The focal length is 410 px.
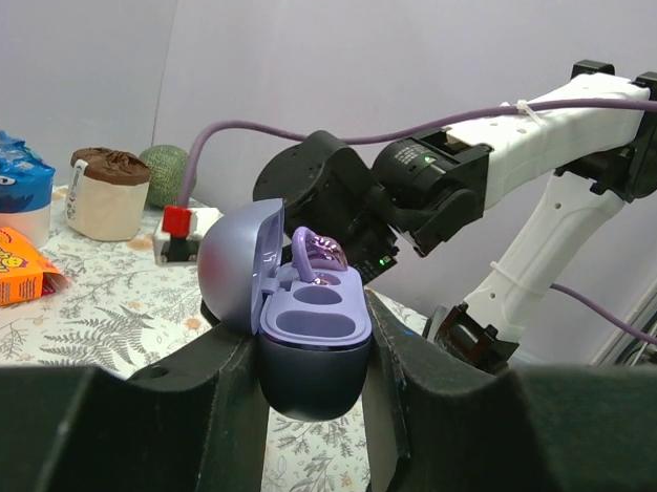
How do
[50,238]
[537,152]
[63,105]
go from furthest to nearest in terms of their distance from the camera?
[63,105] > [50,238] > [537,152]

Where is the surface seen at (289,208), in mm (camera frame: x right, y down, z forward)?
(-24, -23, 250)

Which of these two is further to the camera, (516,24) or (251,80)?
(251,80)

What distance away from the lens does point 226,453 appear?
2.81 inches

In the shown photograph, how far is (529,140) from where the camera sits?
0.326 m

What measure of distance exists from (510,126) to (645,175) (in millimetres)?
172

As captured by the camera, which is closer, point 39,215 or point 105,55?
point 39,215

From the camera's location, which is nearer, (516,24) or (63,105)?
(516,24)

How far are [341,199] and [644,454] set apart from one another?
0.240 metres

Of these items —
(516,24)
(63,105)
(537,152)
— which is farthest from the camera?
(63,105)

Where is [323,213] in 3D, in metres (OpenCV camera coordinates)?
(-0.003, -0.020, 0.260)

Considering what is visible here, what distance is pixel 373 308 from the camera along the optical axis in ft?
0.385

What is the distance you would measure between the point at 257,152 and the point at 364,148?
0.771ft

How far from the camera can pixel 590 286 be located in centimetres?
71.1

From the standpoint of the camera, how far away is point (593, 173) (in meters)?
0.419

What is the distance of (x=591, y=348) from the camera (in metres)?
0.746

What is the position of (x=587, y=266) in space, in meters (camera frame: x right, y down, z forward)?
(0.442, 0.036, 0.705)

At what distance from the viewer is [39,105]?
69.1 cm

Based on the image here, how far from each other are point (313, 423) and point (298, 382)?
1.340ft

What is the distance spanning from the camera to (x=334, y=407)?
3.63 inches

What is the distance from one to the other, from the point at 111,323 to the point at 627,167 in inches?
22.86

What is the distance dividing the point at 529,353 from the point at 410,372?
2.707 feet

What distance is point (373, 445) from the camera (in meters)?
0.104
